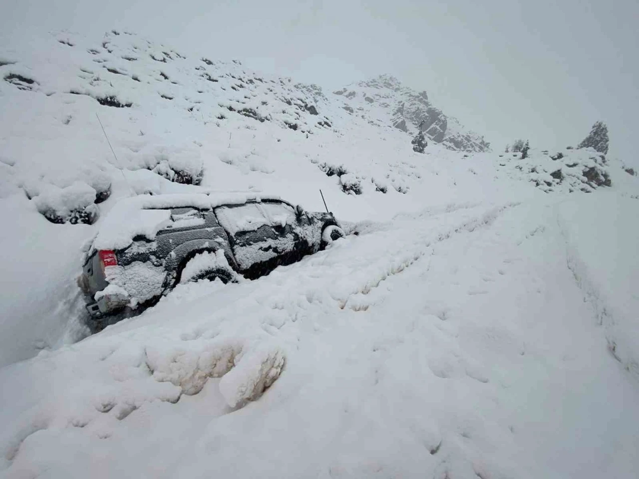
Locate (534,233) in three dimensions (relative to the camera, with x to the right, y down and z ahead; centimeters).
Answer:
(603, -16, 657)

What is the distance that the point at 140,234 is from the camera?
279cm

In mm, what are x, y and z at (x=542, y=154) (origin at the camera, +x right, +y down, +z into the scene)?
(25038, -9484, 26328)

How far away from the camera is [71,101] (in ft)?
27.0

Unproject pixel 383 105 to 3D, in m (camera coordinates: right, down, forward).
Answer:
(15.49, -32.74, 57.16)

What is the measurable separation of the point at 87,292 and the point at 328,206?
7019 millimetres

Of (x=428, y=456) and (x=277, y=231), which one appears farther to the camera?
(x=277, y=231)

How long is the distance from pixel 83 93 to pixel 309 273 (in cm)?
1228

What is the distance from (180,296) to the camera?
2.94 metres

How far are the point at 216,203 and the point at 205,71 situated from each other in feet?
68.5

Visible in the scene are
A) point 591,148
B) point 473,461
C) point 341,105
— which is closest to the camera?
point 473,461

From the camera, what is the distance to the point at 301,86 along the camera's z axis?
4050 cm

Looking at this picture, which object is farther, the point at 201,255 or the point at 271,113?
the point at 271,113

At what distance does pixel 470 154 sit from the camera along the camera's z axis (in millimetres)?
28203

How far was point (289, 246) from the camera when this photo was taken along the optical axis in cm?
448

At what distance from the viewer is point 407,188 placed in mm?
12977

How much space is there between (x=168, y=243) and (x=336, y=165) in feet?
31.7

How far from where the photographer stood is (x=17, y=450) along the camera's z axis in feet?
4.08

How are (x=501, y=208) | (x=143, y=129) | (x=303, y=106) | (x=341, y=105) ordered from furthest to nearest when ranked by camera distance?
(x=341, y=105), (x=303, y=106), (x=501, y=208), (x=143, y=129)

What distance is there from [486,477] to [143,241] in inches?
143

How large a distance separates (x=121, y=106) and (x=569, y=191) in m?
31.4

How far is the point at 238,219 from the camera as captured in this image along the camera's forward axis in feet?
12.5

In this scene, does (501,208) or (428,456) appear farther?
(501,208)
